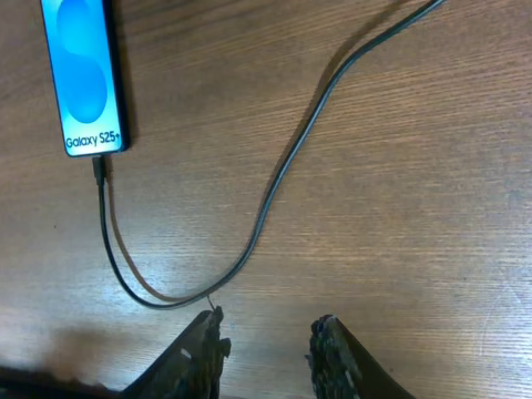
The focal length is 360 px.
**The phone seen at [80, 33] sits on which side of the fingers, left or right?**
left

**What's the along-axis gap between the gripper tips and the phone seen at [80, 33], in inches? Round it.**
10

